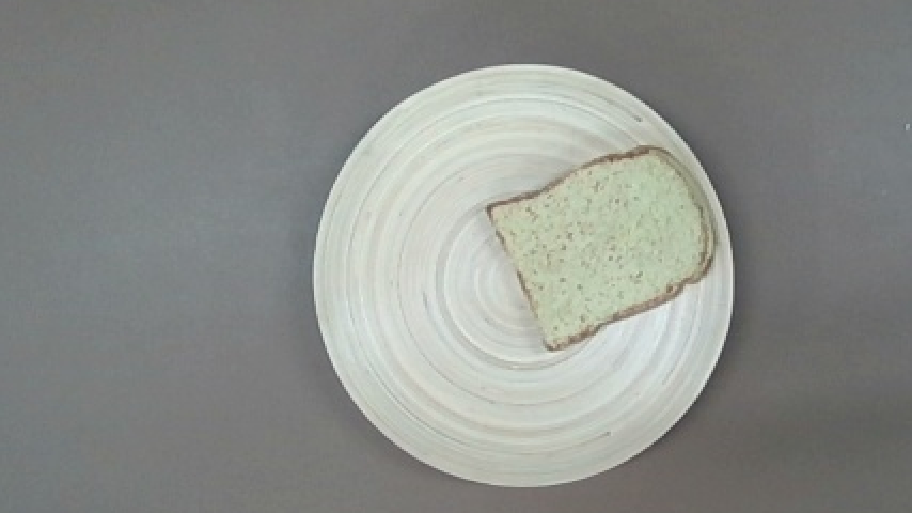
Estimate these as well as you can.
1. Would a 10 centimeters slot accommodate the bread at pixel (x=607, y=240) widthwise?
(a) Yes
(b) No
b
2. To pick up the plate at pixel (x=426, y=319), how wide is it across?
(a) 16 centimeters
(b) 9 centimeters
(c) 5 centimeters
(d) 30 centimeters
d
